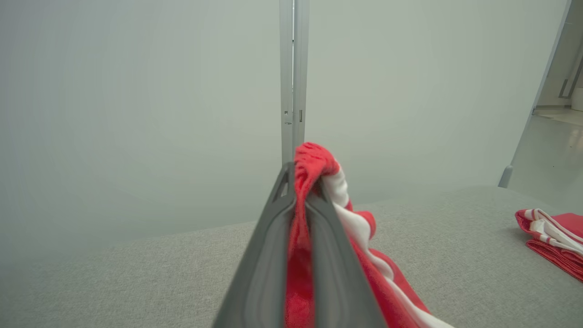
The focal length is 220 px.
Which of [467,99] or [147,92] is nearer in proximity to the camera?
[147,92]

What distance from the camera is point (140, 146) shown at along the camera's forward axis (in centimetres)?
49.9

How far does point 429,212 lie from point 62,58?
745mm

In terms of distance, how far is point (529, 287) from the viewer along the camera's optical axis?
250 mm

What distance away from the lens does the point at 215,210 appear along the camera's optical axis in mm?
612

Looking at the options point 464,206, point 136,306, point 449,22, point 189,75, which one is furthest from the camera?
point 449,22

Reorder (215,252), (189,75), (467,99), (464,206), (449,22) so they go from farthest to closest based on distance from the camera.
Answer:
1. (467,99)
2. (449,22)
3. (189,75)
4. (464,206)
5. (215,252)

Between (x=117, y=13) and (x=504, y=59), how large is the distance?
1099 mm

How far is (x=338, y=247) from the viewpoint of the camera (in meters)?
0.065

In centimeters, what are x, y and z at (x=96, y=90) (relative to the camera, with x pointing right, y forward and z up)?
(-39.9, 43.4, 14.0)

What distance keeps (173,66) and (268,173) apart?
33.9 centimetres

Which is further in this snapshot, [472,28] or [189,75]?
[472,28]

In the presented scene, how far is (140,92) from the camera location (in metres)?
0.462

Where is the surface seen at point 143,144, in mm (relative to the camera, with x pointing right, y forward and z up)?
(-340, 499, 33)

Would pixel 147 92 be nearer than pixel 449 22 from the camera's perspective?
Yes

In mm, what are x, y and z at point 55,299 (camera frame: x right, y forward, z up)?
(-260, 223, -154)

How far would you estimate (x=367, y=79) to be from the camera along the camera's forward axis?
615 millimetres

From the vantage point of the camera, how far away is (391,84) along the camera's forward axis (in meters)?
0.639

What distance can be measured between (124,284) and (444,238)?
1.427ft

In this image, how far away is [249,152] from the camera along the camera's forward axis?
58.4cm

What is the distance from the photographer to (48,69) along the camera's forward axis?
0.394 m

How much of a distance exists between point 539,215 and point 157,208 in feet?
2.486

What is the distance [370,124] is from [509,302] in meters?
0.506
